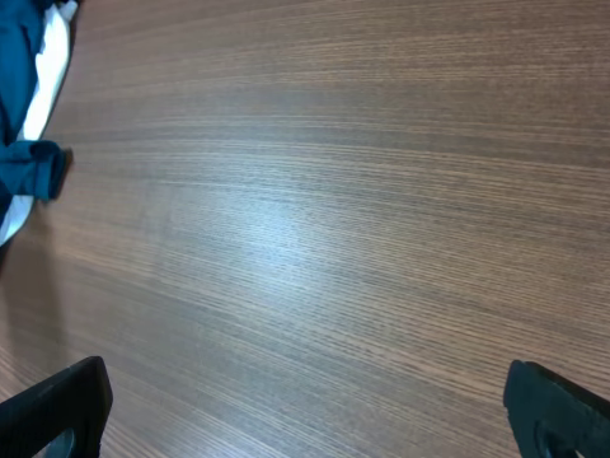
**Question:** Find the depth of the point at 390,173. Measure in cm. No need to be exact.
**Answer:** It's 30 centimeters away.

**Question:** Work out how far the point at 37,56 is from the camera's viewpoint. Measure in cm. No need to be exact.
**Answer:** 56 centimeters or so.

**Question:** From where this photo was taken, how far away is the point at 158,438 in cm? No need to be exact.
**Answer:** I'd estimate 35 centimeters.

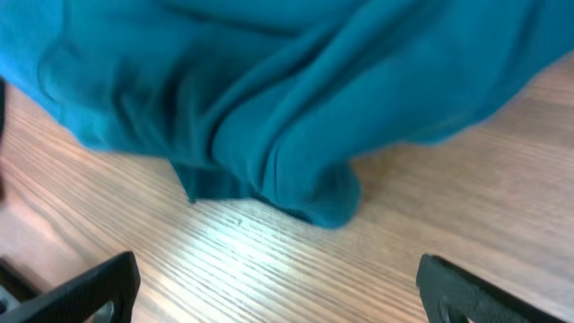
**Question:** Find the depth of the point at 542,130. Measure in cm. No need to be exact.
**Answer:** It's 15 centimeters away.

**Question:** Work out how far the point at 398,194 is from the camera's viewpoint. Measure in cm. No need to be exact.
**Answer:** 18 centimeters or so.

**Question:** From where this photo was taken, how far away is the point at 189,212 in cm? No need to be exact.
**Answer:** I'd estimate 25 centimeters.

